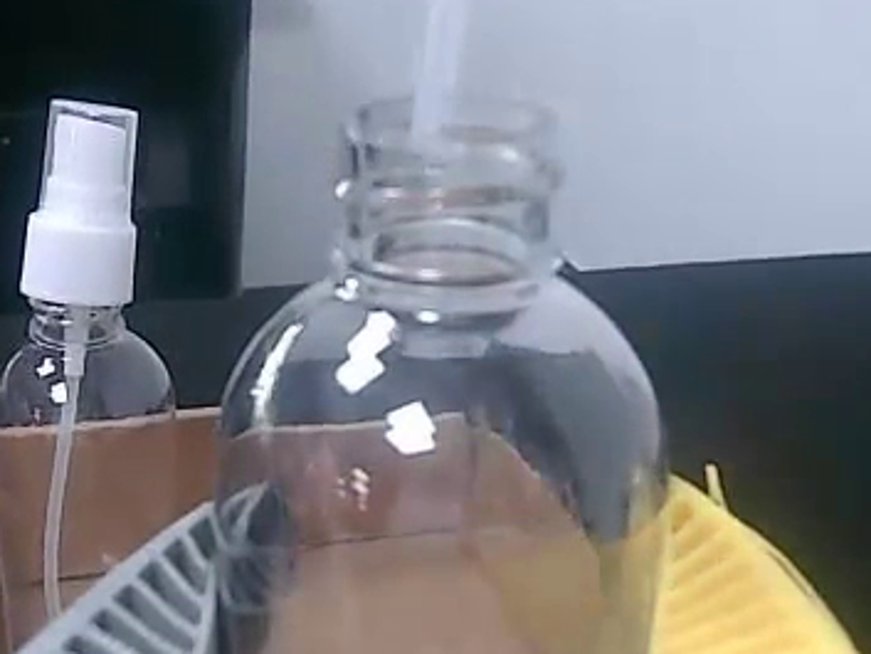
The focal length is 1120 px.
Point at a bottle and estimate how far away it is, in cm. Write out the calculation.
Position in the image: (442, 492)
Edge pixels: (218, 505), (660, 505)
Size in the image = 660 - 218 = 442 px
True size ≈ 4.2 cm
Distance = focal length × true size / size in the image = 1120 × 4.2 / 442 = 10.6 cm
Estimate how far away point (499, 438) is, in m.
0.098
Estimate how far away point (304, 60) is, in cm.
181.1
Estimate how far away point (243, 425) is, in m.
0.106
